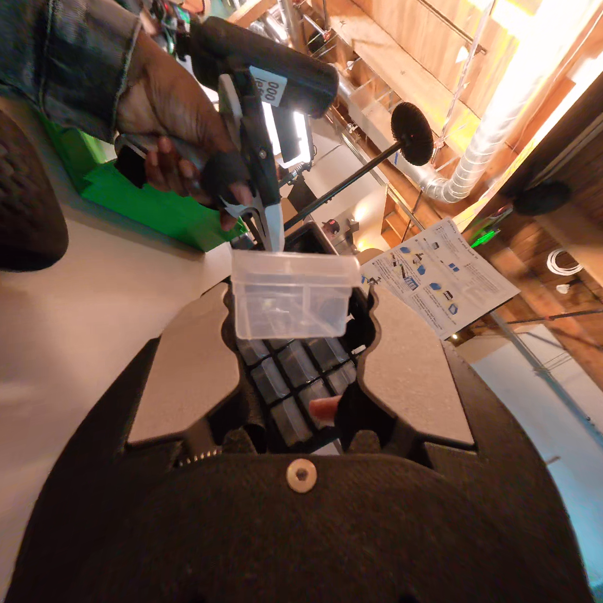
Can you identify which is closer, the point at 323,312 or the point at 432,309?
the point at 323,312

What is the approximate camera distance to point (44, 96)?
0.518 feet

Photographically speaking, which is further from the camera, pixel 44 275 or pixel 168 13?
pixel 168 13

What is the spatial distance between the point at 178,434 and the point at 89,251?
0.277 m

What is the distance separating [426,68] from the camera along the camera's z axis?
10.607ft

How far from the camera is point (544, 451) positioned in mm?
3830

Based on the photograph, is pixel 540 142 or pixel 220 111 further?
pixel 540 142

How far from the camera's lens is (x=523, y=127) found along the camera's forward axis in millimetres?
2598

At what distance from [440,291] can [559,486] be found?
210.97 inches

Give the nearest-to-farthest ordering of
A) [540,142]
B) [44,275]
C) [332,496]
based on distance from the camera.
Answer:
[332,496]
[44,275]
[540,142]

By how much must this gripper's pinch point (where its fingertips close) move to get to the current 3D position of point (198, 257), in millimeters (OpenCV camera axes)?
(-200, -77, 348)

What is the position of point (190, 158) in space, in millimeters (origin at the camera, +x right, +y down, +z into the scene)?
(-90, -116, 204)

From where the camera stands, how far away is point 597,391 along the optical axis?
375.6 centimetres

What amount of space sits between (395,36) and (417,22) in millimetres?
494

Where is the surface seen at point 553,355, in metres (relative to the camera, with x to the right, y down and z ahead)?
(3.960, 0.856, 3.975)

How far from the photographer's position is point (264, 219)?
8.40 inches

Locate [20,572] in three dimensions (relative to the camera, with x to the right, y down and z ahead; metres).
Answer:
(-0.046, 0.044, 0.041)

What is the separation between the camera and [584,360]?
3406 mm

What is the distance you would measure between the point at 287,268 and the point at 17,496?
17.0cm

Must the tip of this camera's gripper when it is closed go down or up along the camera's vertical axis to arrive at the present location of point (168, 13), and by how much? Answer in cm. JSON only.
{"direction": "up", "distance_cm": 54.9}

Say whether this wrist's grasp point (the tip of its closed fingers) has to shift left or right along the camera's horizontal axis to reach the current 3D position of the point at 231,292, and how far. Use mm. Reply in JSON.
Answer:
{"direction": "left", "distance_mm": 32}

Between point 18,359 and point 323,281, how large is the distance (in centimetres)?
18.9

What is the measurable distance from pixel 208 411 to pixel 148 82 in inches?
8.80

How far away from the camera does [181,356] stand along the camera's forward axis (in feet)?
0.268

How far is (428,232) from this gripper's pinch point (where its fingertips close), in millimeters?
727

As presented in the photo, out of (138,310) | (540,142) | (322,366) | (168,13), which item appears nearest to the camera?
(138,310)

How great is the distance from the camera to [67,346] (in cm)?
18.2
